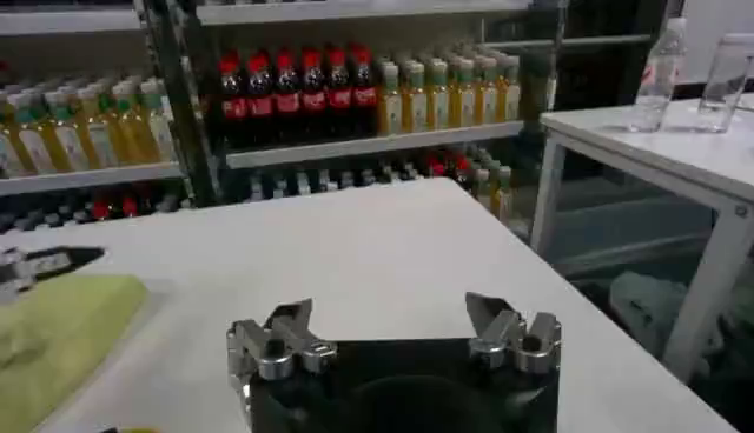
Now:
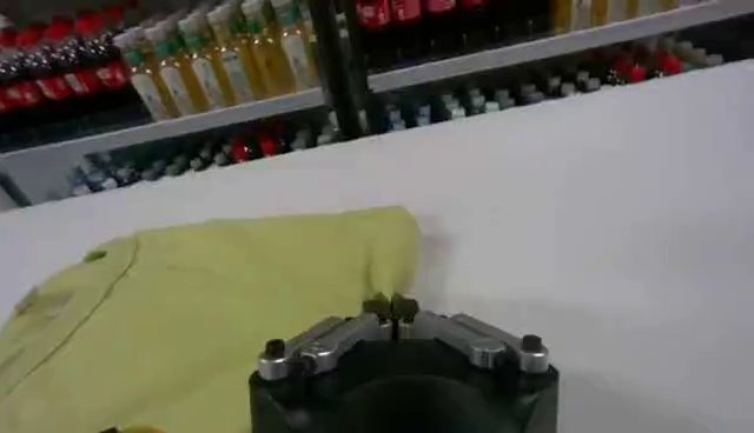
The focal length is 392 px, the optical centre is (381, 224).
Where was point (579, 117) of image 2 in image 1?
[324, 206]
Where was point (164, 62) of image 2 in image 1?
[25, 126]
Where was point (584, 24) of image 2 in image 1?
[397, 131]
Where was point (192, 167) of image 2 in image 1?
[47, 222]
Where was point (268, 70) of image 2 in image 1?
[135, 142]
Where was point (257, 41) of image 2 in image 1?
[125, 117]
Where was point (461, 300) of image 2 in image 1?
[183, 316]
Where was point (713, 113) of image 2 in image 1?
[395, 210]
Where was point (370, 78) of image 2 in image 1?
[228, 156]
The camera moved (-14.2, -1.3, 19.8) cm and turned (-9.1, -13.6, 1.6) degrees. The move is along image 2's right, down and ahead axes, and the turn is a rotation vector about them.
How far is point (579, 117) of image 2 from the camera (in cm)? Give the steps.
In image 1: (324, 206)
Lens distortion: small
With the camera's turn undone = (324, 206) rotated by (9.1, 13.6, -1.6) degrees = (416, 143)
Parallax in x = 416 - 579 = -163 px
Pixels from centre = 416 - 381 = 35 px
Depth = (focal length × move right - pixels from centre × move ahead) / parallax = (392 × (-14.2) - 35 × 19.8) / (-163) = (-5566.4 - 693) / (-163) = -6259.4 / (-163) = 38.4 cm
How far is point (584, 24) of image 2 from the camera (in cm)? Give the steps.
In image 1: (397, 131)
Lens distortion: small
With the camera's turn undone = (397, 131) rotated by (9.1, 13.6, -1.6) degrees = (493, 55)
Parallax in x = 493 - 584 = -91 px
Pixels from centre = 493 - 381 = 112 px
Depth = (focal length × move right - pixels from centre × move ahead) / parallax = (392 × (-14.2) - 112 × 19.8) / (-91) = (-5566.4 - 2217.6) / (-91) = -7784 / (-91) = 85.5 cm
